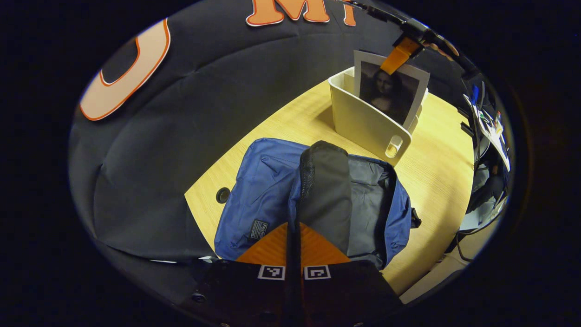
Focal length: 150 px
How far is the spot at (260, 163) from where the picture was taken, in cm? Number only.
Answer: 31.4
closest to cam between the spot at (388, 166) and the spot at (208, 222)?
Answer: spot at (388, 166)
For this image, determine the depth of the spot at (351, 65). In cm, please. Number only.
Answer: 68.1
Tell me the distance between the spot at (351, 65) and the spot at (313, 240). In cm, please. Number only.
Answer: 102.7
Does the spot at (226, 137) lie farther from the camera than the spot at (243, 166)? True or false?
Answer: True.
